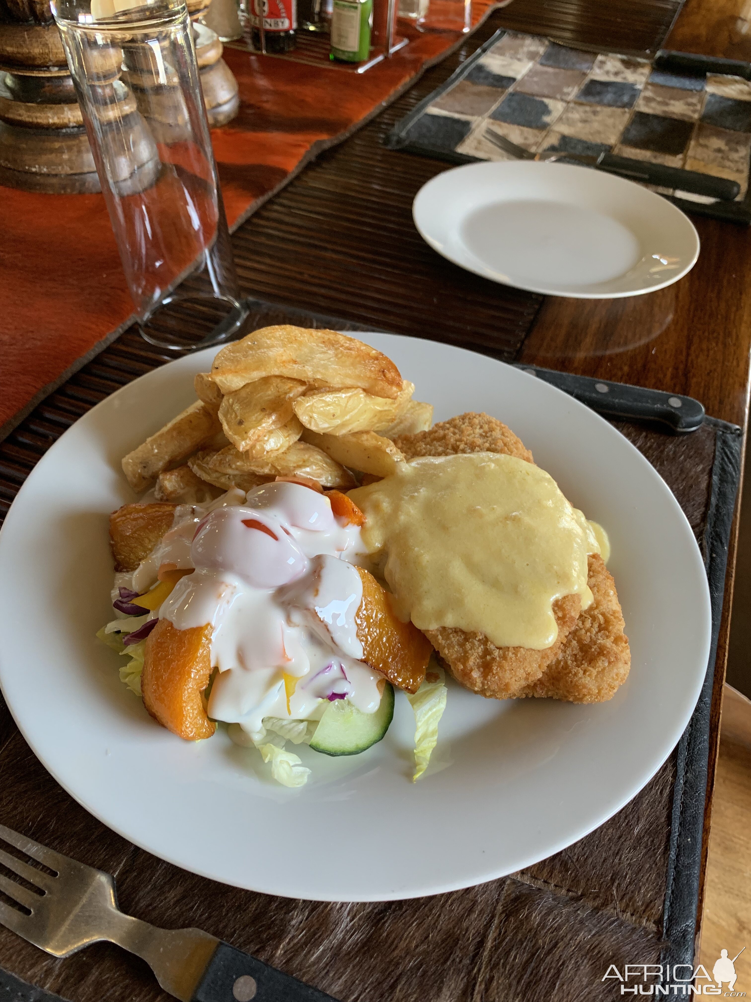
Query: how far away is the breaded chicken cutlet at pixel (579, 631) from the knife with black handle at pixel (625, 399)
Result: 16cm
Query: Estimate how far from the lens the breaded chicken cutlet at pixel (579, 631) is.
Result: 34cm
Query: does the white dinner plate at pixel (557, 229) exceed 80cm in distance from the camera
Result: no
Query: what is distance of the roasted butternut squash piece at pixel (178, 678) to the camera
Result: 31cm
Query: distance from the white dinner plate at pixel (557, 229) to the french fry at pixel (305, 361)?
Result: 28cm
